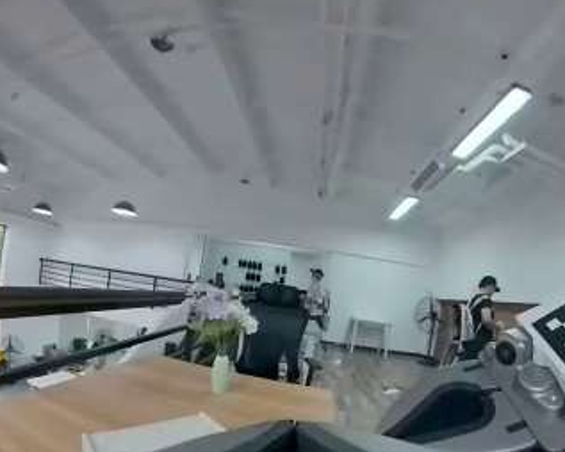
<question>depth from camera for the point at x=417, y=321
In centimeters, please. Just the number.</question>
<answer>508.1</answer>
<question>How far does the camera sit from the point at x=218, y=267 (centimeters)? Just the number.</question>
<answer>565.9</answer>
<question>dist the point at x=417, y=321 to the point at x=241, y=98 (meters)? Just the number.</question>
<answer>5.239</answer>
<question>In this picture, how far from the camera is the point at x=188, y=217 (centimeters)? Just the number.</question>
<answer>590.6</answer>
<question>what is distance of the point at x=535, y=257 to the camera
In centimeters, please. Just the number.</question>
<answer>278.7</answer>
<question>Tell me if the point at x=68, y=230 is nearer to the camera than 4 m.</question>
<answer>No.</answer>
